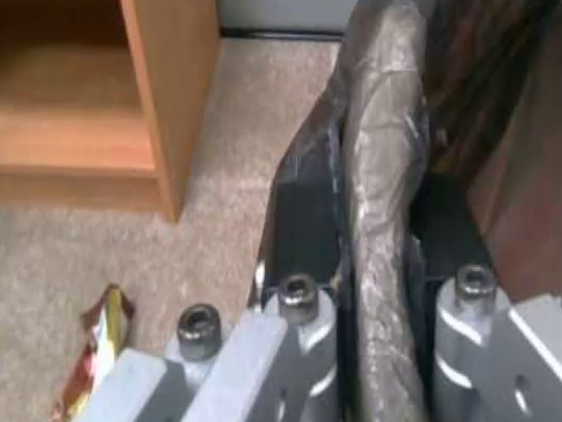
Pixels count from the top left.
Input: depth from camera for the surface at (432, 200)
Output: 4.8 in.
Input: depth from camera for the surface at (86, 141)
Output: 26.4 in.
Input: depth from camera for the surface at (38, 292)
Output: 24.3 in.
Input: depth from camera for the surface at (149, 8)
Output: 21.0 in.
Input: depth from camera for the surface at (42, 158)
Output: 25.9 in.
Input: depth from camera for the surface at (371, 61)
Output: 4.8 in.
